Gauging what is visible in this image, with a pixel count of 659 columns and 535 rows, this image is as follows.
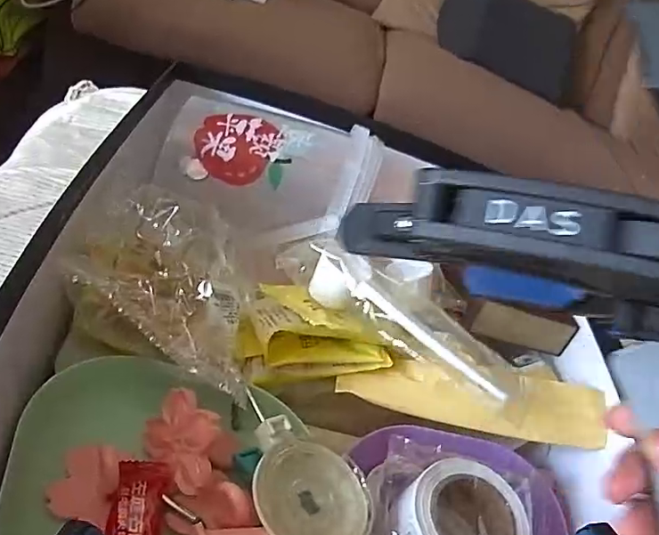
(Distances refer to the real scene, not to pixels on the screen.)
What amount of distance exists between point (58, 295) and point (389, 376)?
0.155 metres

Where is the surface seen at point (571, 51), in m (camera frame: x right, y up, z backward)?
(0.609, 0.584, -1.251)

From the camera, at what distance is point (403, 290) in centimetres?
27.8

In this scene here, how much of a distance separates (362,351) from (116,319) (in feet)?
0.377

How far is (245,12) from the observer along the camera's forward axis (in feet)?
3.086

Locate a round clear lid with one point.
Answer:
(309, 496)

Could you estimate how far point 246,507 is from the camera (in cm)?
18.4

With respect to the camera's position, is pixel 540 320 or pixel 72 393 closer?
pixel 72 393

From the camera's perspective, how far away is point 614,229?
0.119 metres

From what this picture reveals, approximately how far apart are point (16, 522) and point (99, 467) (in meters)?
0.041

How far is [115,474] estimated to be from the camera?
0.190 metres

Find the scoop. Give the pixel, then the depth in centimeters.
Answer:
(411,319), 26.8 centimeters

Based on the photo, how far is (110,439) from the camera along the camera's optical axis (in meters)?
0.208

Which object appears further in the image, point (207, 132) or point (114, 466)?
point (207, 132)

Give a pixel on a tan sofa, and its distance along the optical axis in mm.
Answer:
[306,16], 1033 mm

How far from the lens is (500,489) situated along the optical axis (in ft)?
0.737

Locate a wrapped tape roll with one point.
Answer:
(462, 522)

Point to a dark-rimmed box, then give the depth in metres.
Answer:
(21, 328), 0.171 metres

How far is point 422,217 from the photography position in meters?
0.144

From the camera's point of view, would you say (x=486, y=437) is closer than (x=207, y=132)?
Yes

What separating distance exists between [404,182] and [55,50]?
0.923 metres

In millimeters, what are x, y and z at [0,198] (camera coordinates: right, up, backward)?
(-239, 60, -351)
